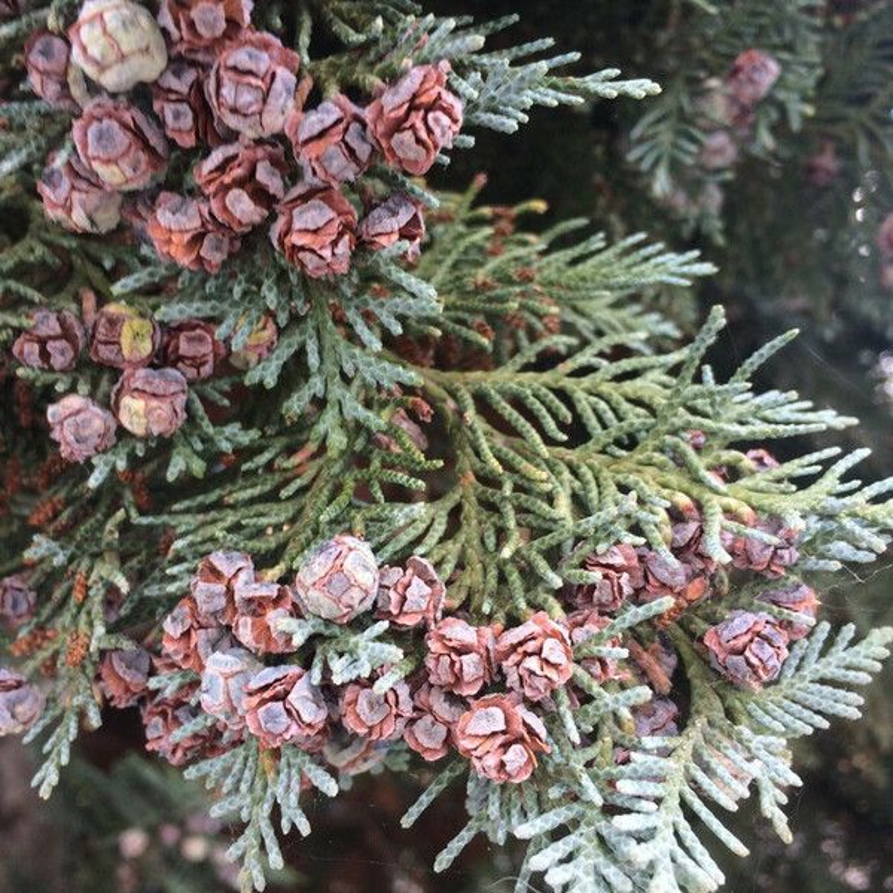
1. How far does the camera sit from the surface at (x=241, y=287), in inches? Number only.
7.2
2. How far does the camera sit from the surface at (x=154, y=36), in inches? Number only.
6.5
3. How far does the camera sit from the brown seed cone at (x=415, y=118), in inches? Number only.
6.5
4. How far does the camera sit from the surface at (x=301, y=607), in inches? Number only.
6.9
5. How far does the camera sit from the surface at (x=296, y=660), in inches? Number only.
7.0
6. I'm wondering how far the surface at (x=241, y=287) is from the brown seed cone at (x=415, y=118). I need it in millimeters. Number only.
32
